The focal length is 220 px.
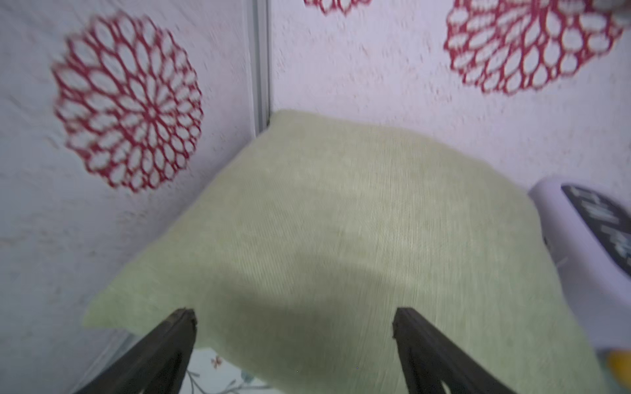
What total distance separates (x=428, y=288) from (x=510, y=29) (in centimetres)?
35.0

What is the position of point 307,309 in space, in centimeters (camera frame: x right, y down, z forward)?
(0.3, 7.0, 14.5)

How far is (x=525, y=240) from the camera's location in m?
0.189

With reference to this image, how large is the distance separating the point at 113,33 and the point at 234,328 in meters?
0.248

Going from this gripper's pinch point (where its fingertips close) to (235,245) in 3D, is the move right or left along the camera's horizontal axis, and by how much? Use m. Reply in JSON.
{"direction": "left", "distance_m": 0.050}

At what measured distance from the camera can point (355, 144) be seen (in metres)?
0.264

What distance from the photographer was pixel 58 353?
202 millimetres

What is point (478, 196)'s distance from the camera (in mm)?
211

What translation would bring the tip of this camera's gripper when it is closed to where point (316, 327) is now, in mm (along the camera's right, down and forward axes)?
(9, 29, 45)

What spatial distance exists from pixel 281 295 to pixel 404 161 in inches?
7.30

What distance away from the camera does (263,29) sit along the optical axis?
1.213 ft

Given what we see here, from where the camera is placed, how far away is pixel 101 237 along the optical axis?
21.9cm

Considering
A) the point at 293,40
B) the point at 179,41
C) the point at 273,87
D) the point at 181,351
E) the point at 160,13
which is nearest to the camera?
the point at 181,351

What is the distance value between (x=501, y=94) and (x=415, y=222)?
297mm

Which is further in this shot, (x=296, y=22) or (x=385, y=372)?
(x=296, y=22)

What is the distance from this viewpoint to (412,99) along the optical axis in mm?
368

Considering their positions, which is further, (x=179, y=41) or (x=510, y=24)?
(x=510, y=24)

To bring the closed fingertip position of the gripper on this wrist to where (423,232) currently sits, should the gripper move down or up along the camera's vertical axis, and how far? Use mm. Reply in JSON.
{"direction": "up", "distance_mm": 22}

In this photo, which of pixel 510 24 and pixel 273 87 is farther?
pixel 273 87

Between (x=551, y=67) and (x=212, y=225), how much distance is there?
0.463 meters

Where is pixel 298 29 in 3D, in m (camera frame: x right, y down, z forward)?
(-0.006, -0.256, 0.364)

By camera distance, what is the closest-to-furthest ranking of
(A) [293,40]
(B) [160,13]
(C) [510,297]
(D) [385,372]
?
1. (D) [385,372]
2. (C) [510,297]
3. (B) [160,13]
4. (A) [293,40]

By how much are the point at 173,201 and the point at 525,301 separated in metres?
0.364

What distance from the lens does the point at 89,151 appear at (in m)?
0.195

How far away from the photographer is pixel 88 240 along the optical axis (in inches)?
8.26

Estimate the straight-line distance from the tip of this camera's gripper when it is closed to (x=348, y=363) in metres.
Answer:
0.065

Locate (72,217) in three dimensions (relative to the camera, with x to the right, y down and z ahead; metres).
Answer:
(-0.203, 0.019, 0.194)
